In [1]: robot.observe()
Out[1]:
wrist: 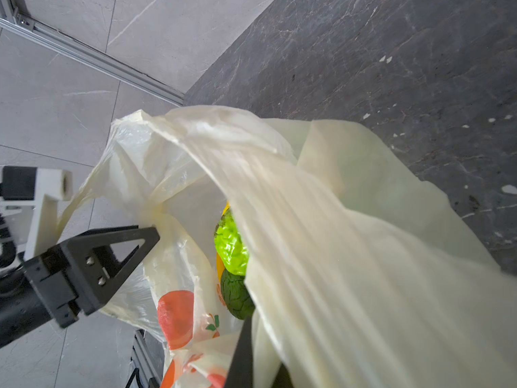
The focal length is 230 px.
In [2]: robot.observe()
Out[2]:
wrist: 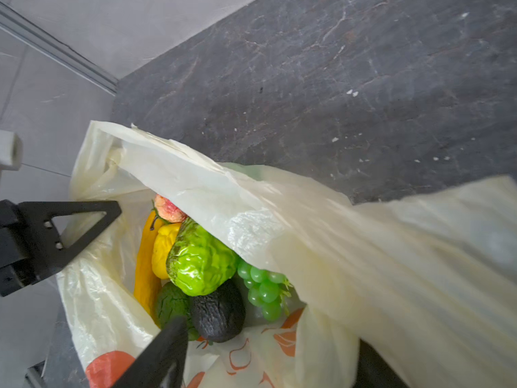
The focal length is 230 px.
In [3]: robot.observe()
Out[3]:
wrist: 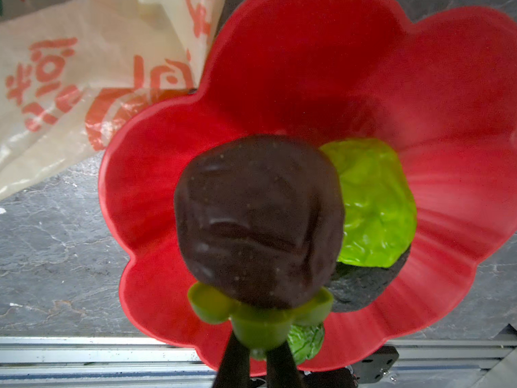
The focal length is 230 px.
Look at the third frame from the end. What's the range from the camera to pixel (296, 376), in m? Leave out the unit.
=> 0.065
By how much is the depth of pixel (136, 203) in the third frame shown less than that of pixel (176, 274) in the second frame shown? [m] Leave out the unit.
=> 0.093
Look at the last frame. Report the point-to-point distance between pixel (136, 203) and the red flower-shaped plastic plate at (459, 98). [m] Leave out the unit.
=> 0.177
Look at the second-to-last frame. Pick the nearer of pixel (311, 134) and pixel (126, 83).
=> pixel (311, 134)
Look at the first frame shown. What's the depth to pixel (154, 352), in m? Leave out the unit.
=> 0.555
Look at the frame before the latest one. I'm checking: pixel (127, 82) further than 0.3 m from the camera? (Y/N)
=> Y
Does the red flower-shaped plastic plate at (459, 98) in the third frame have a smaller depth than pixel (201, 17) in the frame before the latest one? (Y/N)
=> Y
